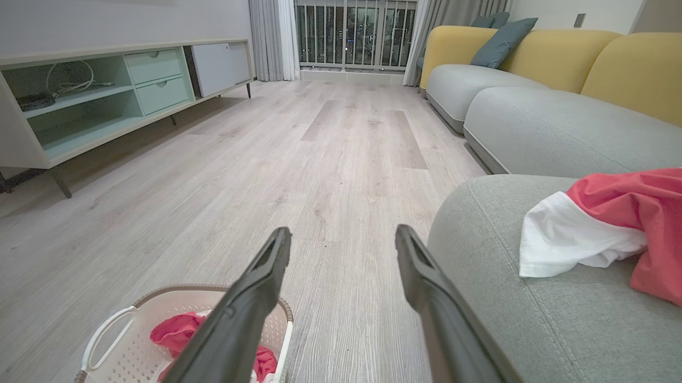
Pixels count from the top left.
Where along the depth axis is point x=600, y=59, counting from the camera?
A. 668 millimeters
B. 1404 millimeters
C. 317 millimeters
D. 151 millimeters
B
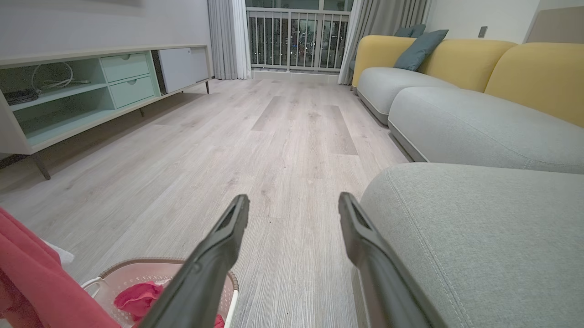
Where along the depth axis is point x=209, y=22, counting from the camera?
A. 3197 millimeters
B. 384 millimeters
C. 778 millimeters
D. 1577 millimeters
A
